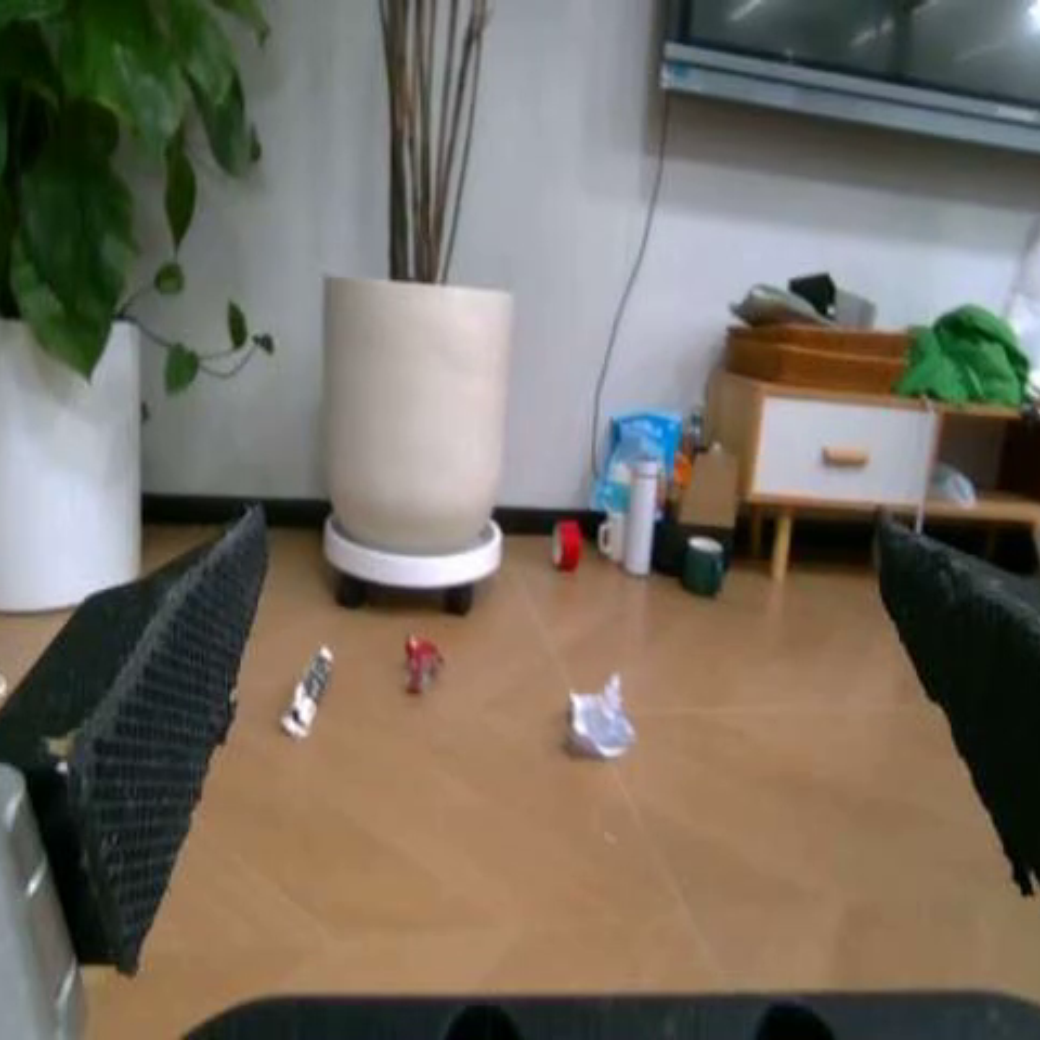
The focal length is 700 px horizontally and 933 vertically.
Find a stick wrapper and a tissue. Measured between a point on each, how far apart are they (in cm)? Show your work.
Stick wrapper: pixel (308, 690), depth ≈ 111.7 cm
Tissue: pixel (601, 722), depth ≈ 105.6 cm
Gap in the image plane ≈ 46.1 cm
Depth gap = 111.7 - 105.6 = 6.1 cm
Total distance = √(gap in the image plane² + depth gap²) = √(46.1² + 6.1²) = 46.5 cm
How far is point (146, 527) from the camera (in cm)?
176.5
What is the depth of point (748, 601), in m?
1.682
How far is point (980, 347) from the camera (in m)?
1.832
